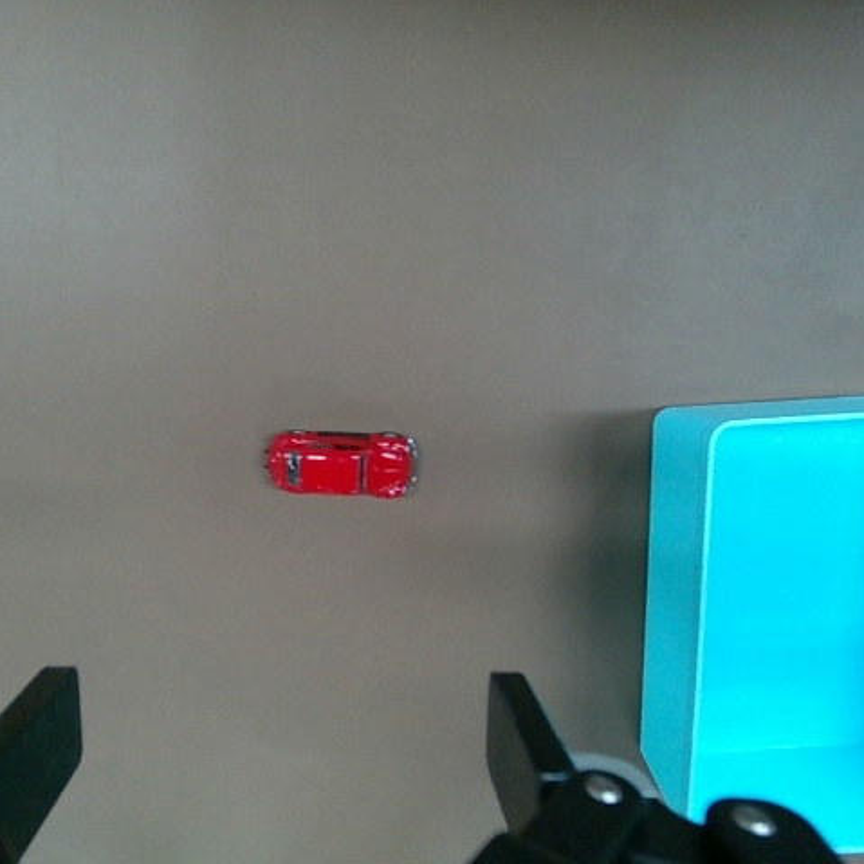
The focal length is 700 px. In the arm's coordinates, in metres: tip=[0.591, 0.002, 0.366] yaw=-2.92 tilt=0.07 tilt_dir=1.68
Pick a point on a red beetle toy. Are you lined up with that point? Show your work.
Red beetle toy: pixel (309, 462)
Going straight down, the gripper lands at: (320, 424)
Offset right in the image ≈ -0.007 m
Offset up in the image ≈ -0.023 m
Image right, in the arm's axes = (cos(yaw), sin(yaw)) = (cos(-2.92), sin(-2.92)) = (-0.976, -0.220)
Image up, in the arm's axes = (-sin(yaw), cos(yaw)) = (0.220, -0.976)
Move = offset right · image right + offset up · image up = -0.007 · (-0.976, -0.220) + (-0.023) · (0.220, -0.976) = (0.002, 0.024) m
Target = tip + move = (0.591, 0.002) + (0.002, 0.024) = (0.593, 0.026) m
Distance to move = √(0.002² + 0.024²) = 0.024 m
Lined up (within 0.02 m)? 0.024 ≥ 0.02, so no
